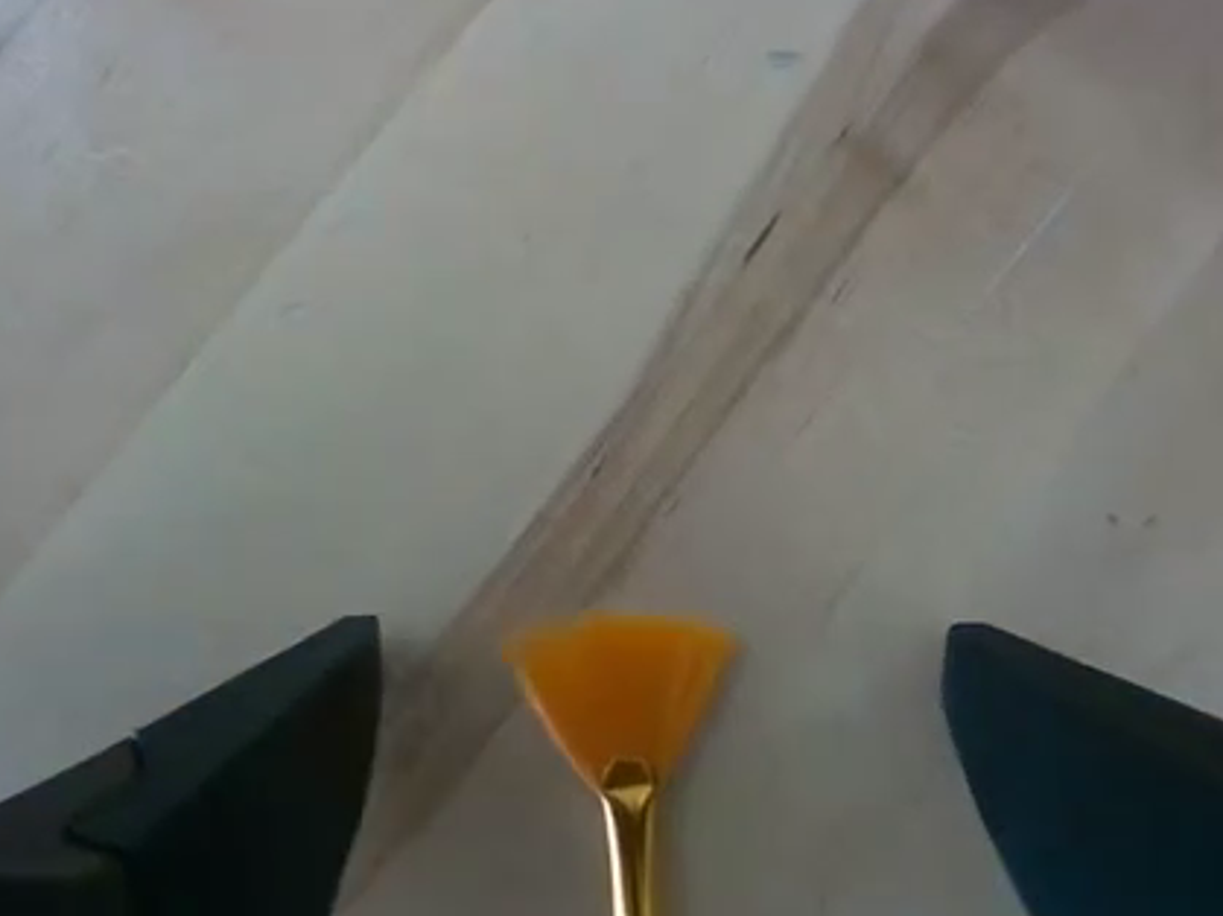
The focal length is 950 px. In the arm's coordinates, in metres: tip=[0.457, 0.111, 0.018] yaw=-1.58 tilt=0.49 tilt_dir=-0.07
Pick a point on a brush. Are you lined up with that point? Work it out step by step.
Brush: at (620, 687)
Going straight down, the gripper lands at: (668, 660)
Gap right in the picture ~ -0.006 m
Gap up in the picture ~ -0.002 m
Picture right, in the arm's axes = (cos(yaw), sin(yaw)) = (cos(-1.58), sin(-1.58)) = (-0.009, -1.000)
Picture up, in the arm's axes = (-sin(yaw), cos(yaw)) = (1.000, -0.009)
Move = gap right * picture right + gap up * picture up = -0.006 * (-0.009, -1.000) + (-0.002) * (1.000, -0.009) = (-0.002, 0.006) m
Goal = tip + move = (0.457, 0.111) + (-0.002, 0.006) = (0.455, 0.117) m
Length of the move = sqrt((-0.002)**2 + 0.006**2) = 0.006 m
Lined up (within 0.02 m)? 0.006 < 0.02, so yes
